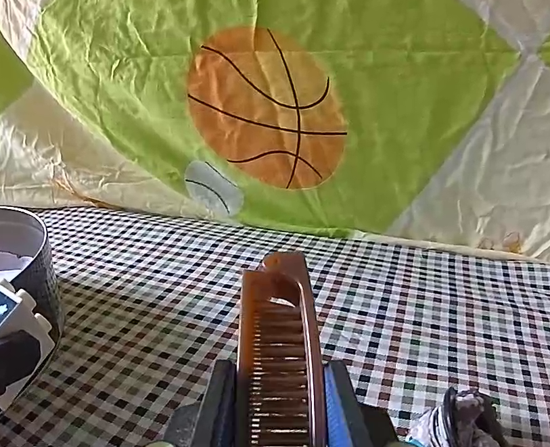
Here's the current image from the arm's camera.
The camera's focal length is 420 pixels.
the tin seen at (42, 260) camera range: 23.8cm
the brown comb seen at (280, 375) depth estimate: 11.1cm
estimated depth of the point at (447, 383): 22.6cm
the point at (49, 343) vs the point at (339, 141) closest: the point at (49, 343)
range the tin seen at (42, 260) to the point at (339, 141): 27.0cm
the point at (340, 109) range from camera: 36.4cm
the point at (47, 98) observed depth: 44.7cm
